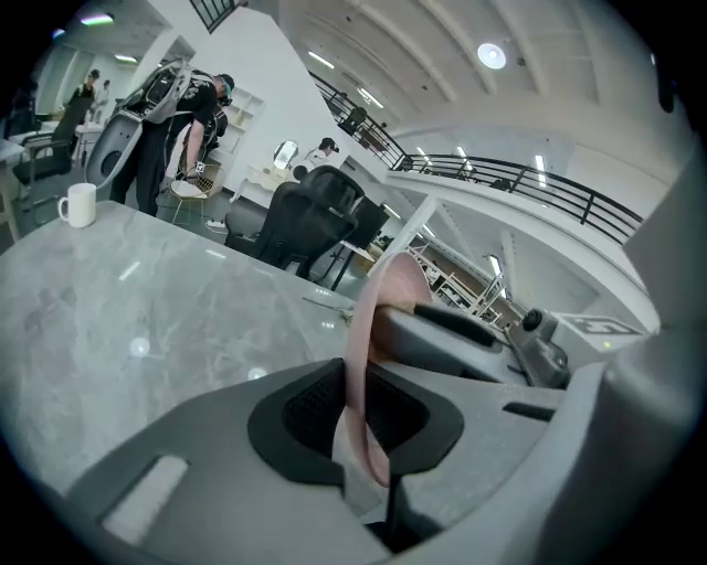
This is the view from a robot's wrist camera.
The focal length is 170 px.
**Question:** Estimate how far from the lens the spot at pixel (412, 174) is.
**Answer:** 153.6 inches

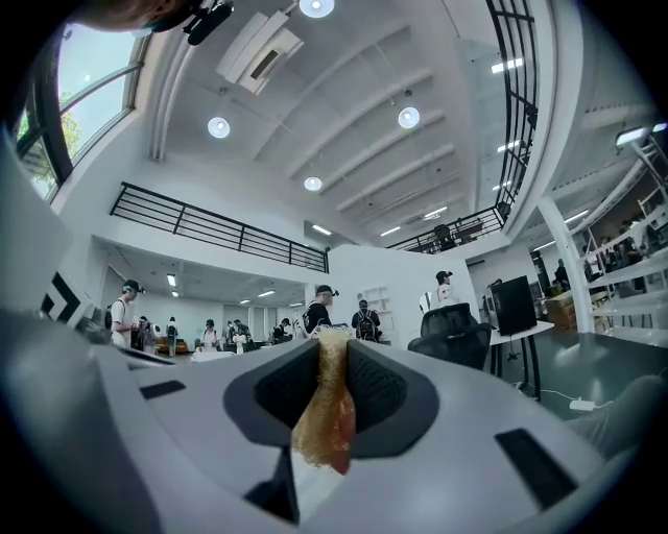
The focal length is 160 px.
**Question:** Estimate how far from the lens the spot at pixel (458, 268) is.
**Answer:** 119.4 inches

